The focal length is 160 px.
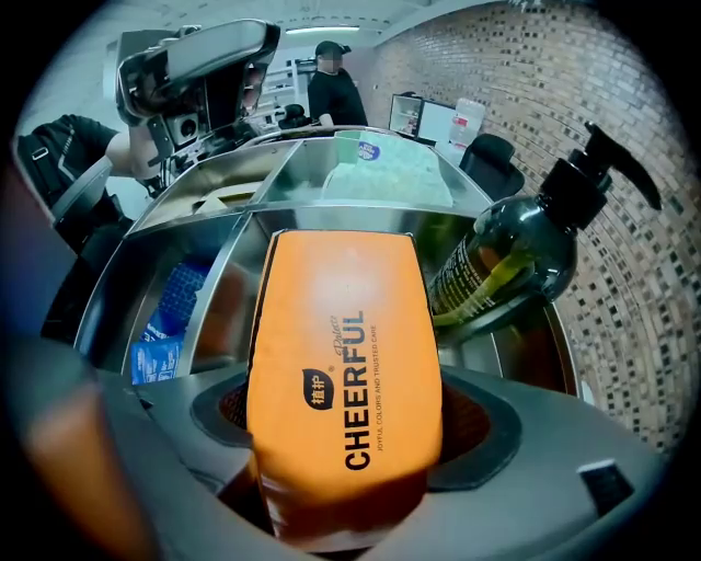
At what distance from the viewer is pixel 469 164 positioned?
4.145ft

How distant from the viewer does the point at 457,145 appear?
1.738 m
